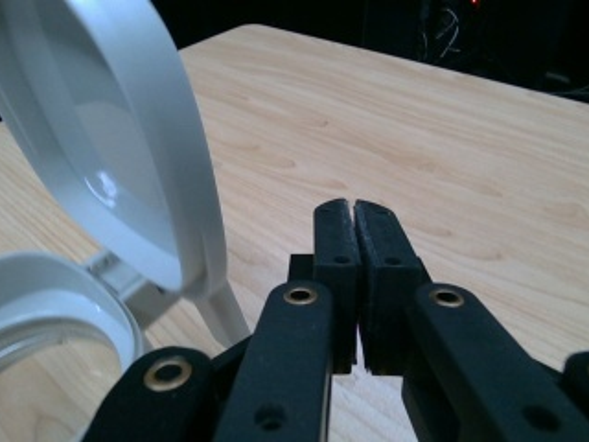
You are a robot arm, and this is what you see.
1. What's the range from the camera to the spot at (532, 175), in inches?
11.6 in
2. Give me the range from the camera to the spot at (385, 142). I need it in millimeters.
341 mm
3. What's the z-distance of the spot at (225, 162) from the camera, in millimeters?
337 mm
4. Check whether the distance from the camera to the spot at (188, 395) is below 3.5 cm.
No
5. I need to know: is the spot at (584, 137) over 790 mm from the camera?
No
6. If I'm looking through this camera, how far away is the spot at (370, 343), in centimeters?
8.0 cm
